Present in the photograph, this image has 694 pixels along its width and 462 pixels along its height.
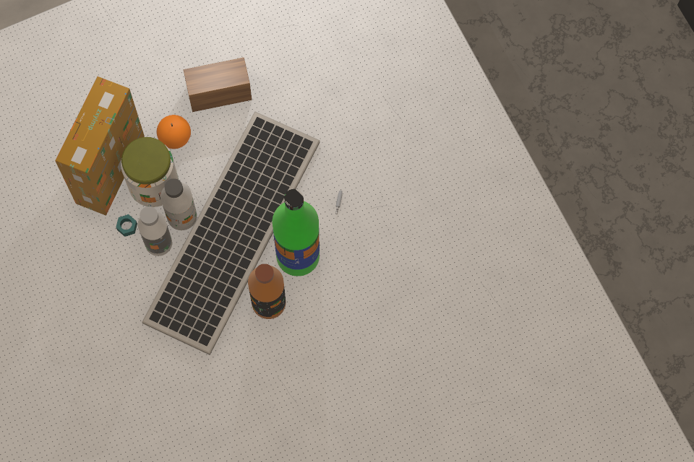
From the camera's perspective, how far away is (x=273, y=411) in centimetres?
257.1

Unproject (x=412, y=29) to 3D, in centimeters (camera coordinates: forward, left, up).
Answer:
(279.8, -12.0, 37.2)

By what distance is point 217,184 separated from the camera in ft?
8.804

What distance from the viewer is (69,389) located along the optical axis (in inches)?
101.55

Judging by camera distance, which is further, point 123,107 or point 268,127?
point 268,127

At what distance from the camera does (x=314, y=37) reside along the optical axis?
9.156 feet

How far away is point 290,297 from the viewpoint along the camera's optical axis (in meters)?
2.634

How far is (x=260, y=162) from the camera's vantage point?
8.838 ft

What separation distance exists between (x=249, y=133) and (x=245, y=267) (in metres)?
0.250

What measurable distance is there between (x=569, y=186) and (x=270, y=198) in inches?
38.35

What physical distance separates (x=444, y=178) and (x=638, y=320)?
0.817 meters

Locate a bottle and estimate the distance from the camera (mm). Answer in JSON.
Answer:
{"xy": [267, 291], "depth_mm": 2489}

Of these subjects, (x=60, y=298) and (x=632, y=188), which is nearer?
(x=60, y=298)

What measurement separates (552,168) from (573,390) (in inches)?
36.86

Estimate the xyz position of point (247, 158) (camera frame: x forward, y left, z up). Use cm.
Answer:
(269.6, 17.6, 12.9)

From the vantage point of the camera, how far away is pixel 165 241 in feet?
8.539

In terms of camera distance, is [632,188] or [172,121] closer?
[172,121]

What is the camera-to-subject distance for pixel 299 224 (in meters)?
2.436
